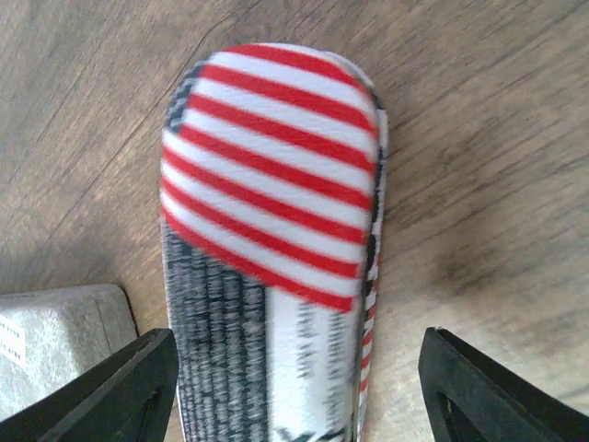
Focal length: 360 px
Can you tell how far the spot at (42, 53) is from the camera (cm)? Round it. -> 17 cm.
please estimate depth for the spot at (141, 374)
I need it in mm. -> 78 mm.
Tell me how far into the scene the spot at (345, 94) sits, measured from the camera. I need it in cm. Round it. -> 8 cm.
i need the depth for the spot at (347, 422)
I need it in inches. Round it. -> 4 in.
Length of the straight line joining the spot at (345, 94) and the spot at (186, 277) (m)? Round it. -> 0.06 m.
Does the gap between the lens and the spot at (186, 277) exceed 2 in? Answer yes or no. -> Yes.
